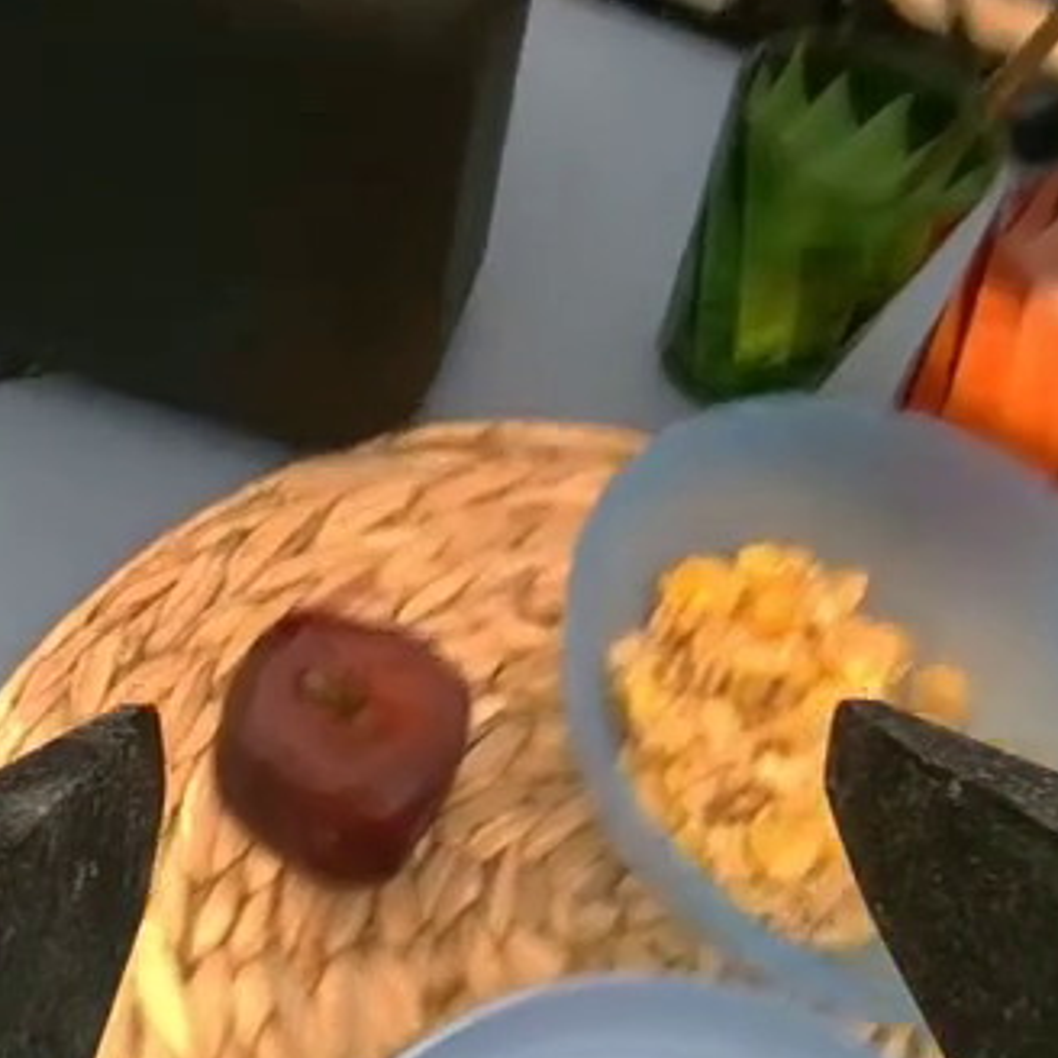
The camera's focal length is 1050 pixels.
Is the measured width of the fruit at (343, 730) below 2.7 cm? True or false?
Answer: false
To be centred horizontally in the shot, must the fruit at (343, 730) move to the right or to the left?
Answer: right
